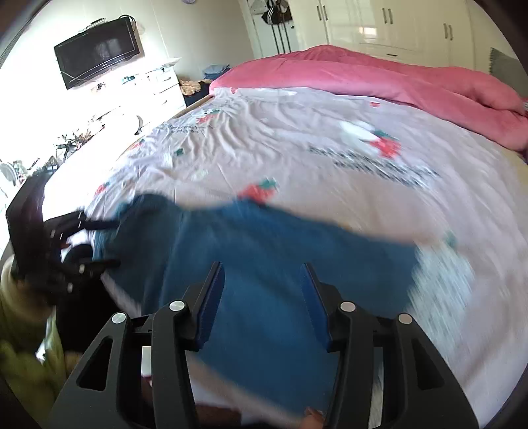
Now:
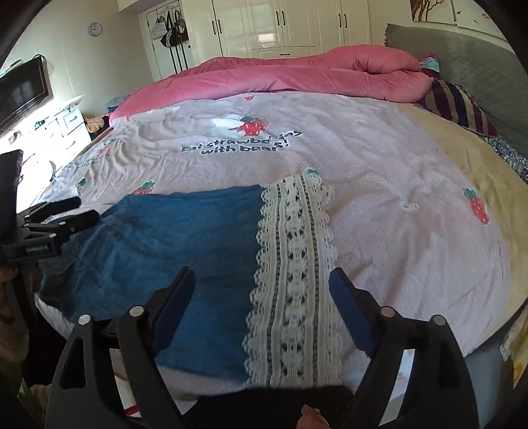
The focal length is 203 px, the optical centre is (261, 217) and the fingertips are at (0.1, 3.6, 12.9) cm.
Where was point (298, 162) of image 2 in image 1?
[437, 215]
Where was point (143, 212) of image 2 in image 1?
[278, 235]
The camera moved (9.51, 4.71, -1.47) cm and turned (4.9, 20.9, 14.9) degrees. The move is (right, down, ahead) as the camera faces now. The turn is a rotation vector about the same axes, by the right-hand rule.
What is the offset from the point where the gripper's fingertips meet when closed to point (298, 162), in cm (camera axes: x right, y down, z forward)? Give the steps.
Same point in image 1: (437, 215)
Lens distortion: too large to triangulate
Depth by eye ≈ 29.4 cm
Right of the camera ≈ 5.4 cm
Down from the camera ≈ -8.3 cm
Offset = (right, down, depth) - fingertips = (5.4, -8.3, 29.4) - (0.1, 3.6, 12.9) = (5.3, -11.9, 16.5) cm
Between the fingers? no
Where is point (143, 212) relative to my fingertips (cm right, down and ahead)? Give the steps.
Same point in image 1: (278, 235)
Lens distortion: too large to triangulate
Depth by eye ≈ 25.2 cm
Right of the camera ≈ -16.8 cm
Down from the camera ≈ -0.7 cm
Offset = (right, down, depth) - fingertips = (-16.8, -0.7, 25.2) - (0.1, 3.6, 12.9) = (-16.9, -4.3, 12.3) cm
Between the fingers? no
